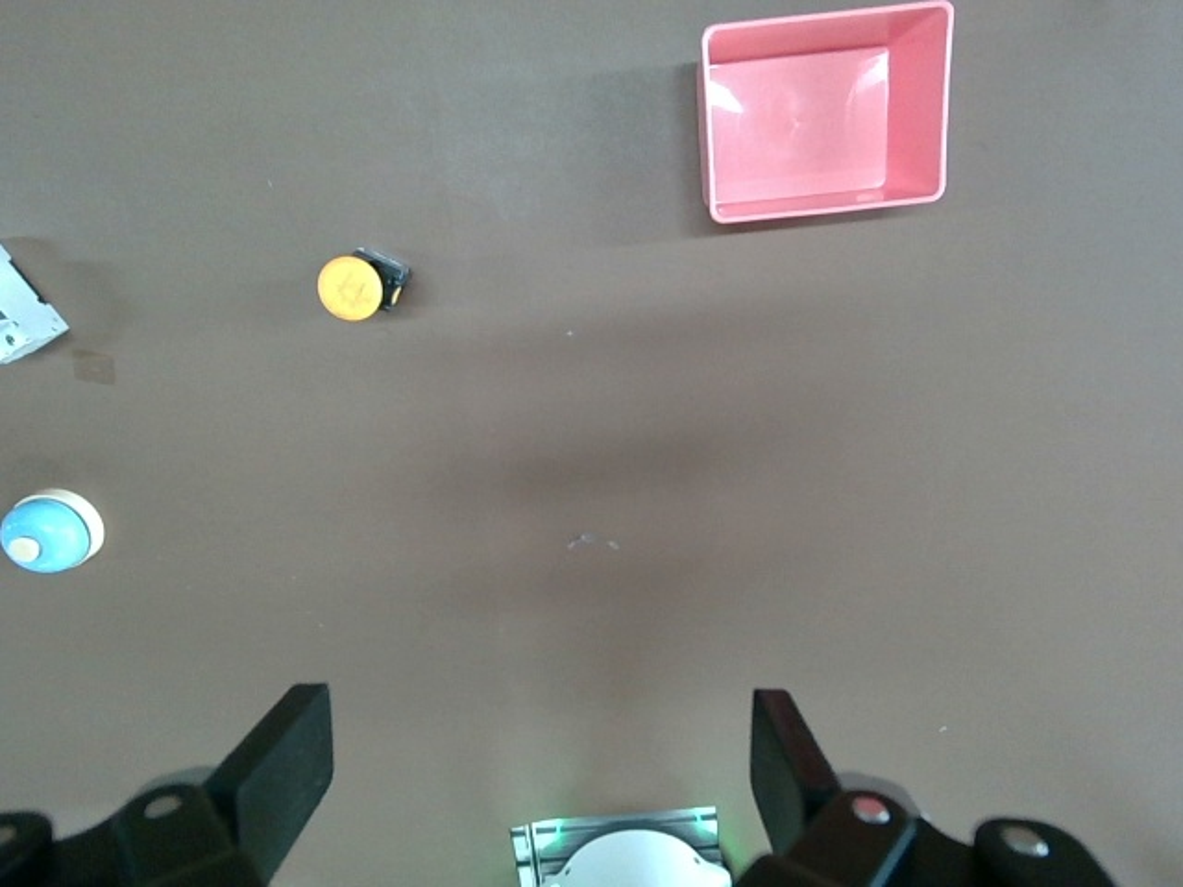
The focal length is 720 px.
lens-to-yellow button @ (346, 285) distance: 43.3 cm
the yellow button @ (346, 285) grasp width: 3.8 cm
